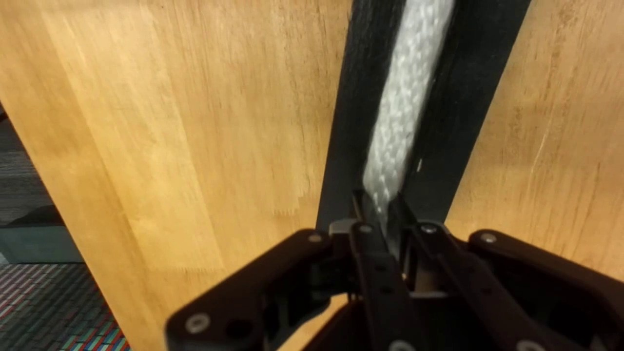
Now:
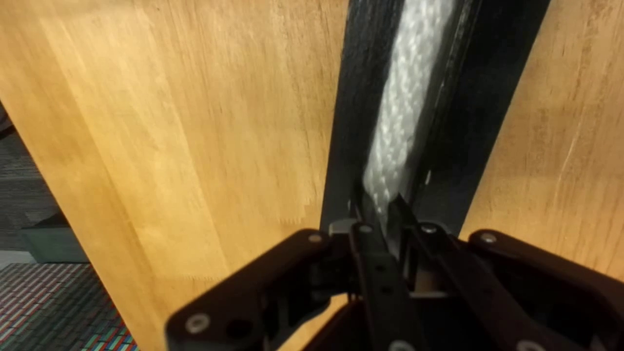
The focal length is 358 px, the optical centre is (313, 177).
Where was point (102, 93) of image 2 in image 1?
[102, 87]
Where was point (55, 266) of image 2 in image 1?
[29, 267]
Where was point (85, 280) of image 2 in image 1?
[61, 280]
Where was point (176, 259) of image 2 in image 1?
[170, 250]
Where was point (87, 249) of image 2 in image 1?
[78, 242]
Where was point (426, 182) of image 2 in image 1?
[416, 172]
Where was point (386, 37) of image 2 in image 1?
[386, 36]
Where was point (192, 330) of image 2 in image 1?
on the gripper
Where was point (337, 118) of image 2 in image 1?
[336, 111]
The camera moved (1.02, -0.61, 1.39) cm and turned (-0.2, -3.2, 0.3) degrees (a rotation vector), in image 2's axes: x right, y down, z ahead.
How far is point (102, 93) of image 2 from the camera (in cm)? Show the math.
Same point in image 1: (102, 87)
Lens distortion: small
Without the rotation = (102, 87) rotated by (0.2, 3.2, -0.3) degrees = (127, 89)
Shift in x = 127 - 102 = 25 px
Pixels from centre = 127 - 313 = -186 px
Depth = (focal length · move right - pixels from centre · move ahead) / shift = (358 · 1.02 - (-186) · 1.39) / 25 = (365.16 - (-258.54)) / 25 = 623.7 / 25 = 24.9 cm
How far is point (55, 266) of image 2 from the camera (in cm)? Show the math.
Same point in image 1: (29, 267)
Lens distortion: small
Without the rotation = (29, 267) rotated by (0.2, 3.2, -0.3) degrees = (61, 263)
Shift in x = 61 - 55 = 6 px, too small to triangulate
Depth by eye ≈ 121.9 cm
